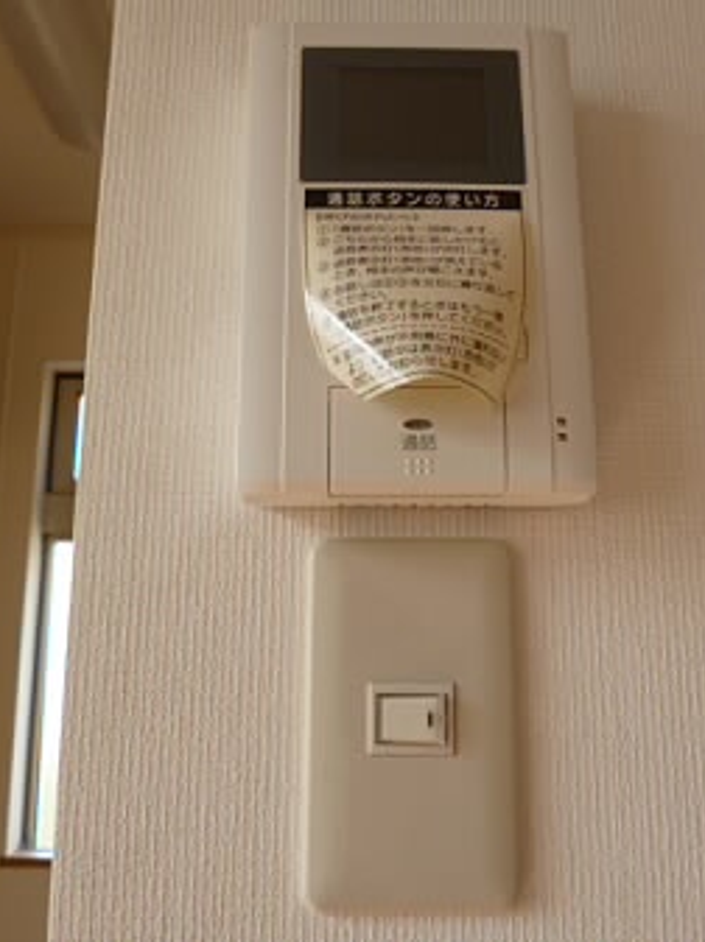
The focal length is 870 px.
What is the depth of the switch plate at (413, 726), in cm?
28.7
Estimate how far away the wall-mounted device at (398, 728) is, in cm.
28.7
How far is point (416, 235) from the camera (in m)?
0.293
